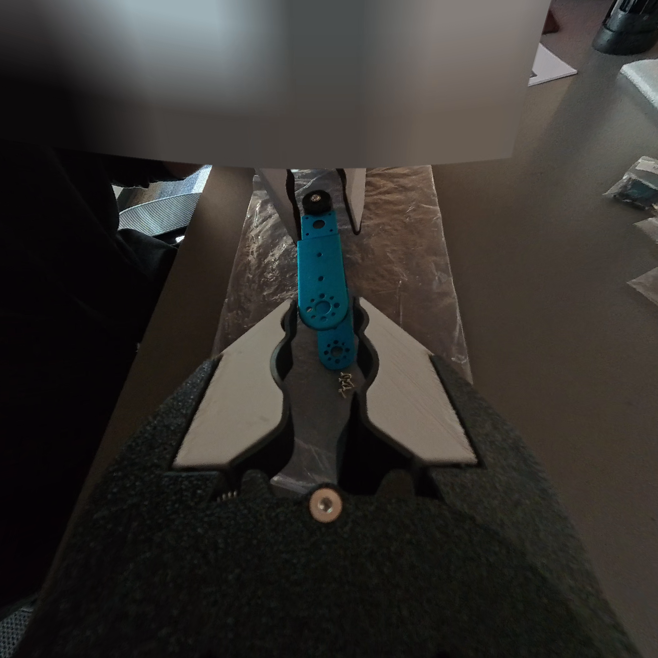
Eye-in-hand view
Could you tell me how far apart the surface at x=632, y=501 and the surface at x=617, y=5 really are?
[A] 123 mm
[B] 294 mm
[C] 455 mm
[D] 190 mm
C
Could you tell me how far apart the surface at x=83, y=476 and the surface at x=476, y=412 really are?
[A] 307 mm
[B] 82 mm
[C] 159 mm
A
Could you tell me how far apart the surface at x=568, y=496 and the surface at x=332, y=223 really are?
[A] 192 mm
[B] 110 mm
A
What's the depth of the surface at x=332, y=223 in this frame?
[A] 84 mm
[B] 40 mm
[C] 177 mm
C
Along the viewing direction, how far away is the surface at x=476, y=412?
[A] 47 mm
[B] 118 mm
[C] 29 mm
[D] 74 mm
D
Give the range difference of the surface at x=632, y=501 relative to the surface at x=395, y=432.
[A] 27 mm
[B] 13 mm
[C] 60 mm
C
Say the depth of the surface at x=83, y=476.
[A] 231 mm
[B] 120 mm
A
